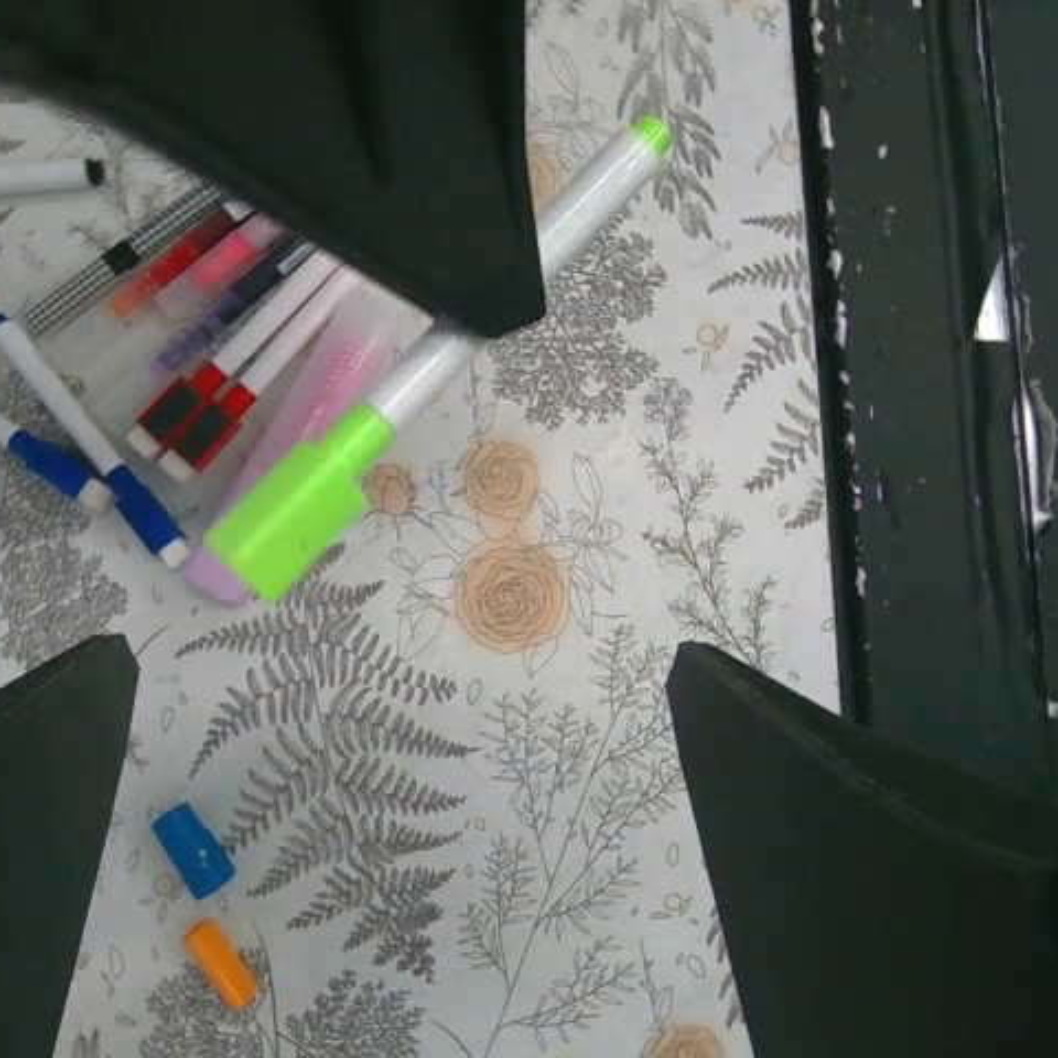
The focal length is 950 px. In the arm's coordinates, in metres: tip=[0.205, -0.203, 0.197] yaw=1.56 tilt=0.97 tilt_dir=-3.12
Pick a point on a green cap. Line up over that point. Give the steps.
Green cap: at (281, 527)
Going straight down, the gripper lands at: (433, 645)
Offset right in the image ≈ -0.020 m
Offset up in the image ≈ 0.021 m
Image right, in the arm's axes = (cos(yaw), sin(yaw)) = (cos(1.56), sin(1.56)) = (0.011, 1.000)
Image up, in the arm's axes = (-sin(yaw), cos(yaw)) = (-1.000, 0.011)
Move = offset right × image right + offset up × image up = -0.020 × (0.011, 1.000) + 0.021 × (-1.000, 0.011) = (-0.021, -0.020) m
Goal = tip + move = (0.205, -0.203) + (-0.021, -0.020) = (0.184, -0.223) m
Distance to move = √((-0.021)² + (-0.020)²) = 0.029 m
Lined up already (within 0.02 m)? 0.029 ≥ 0.02, so no
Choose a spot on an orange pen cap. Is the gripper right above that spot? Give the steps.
Orange pen cap: at (210, 946)
Going straight down, the gripper lands at: (433, 645)
Offset right in the image ≈ -0.077 m
Offset up in the image ≈ -0.104 m
Image right, in the arm's axes = (cos(yaw), sin(yaw)) = (cos(1.56), sin(1.56)) = (0.011, 1.000)
Image up, in the arm's axes = (-sin(yaw), cos(yaw)) = (-1.000, 0.011)
Move = offset right × image right + offset up × image up = -0.077 × (0.011, 1.000) + (-0.104) × (-1.000, 0.011) = (0.103, -0.078) m
Goal = tip + move = (0.205, -0.203) + (0.103, -0.078) = (0.308, -0.281) m
Distance to move = √(0.103² + (-0.078)²) = 0.129 m
Lined up (within 0.02 m)? 0.129 ≥ 0.02, so no
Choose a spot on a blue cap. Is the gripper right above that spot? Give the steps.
Blue cap: at (184, 836)
Going straight down, the gripper lands at: (433, 645)
Offset right in the image ≈ -0.084 m
Offset up in the image ≈ -0.065 m
Image right, in the arm's axes = (cos(yaw), sin(yaw)) = (cos(1.56), sin(1.56)) = (0.011, 1.000)
Image up, in the arm's axes = (-sin(yaw), cos(yaw)) = (-1.000, 0.011)
Move = offset right × image right + offset up × image up = -0.084 × (0.011, 1.000) + (-0.065) × (-1.000, 0.011) = (0.064, -0.085) m
Goal = tip + move = (0.205, -0.203) + (0.064, -0.085) = (0.269, -0.288) m
Distance to move = √(0.064² + (-0.085)²) = 0.106 m
Lined up (within 0.02 m)? 0.106 ≥ 0.02, so no
